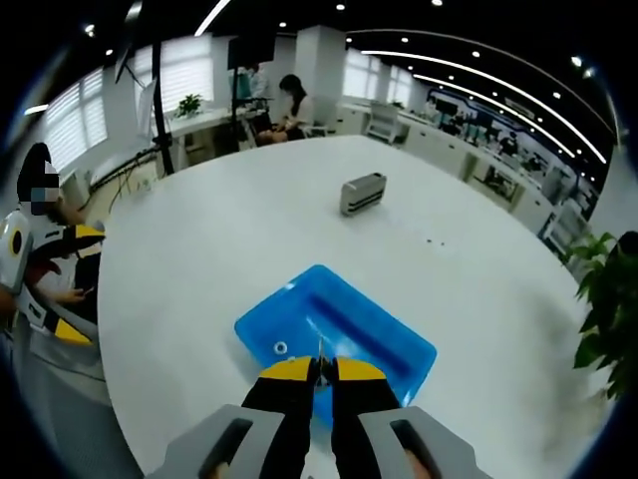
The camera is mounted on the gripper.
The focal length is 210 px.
Input: Guess how far the spot at 435,138 is from the lens. Give it in cm. A rough figure will do.
Output: Approx. 187 cm
Input: Find the depth of the spot at 246,392. Give it in cm. A rough figure will do.
Output: Approx. 18 cm
Input: What's the range from the camera to the spot at 302,347? Give it in cm. A rough figure will do.
Output: Approx. 22 cm
Input: distance from camera to the spot at 342,372? Give it in cm. A rough figure will do.
Output: Approx. 9 cm
Input: How far back is the spot at 440,237 relative to the spot at 332,292, as seen by the camera? Give it in cm. A rough figure will do.
Output: Approx. 16 cm
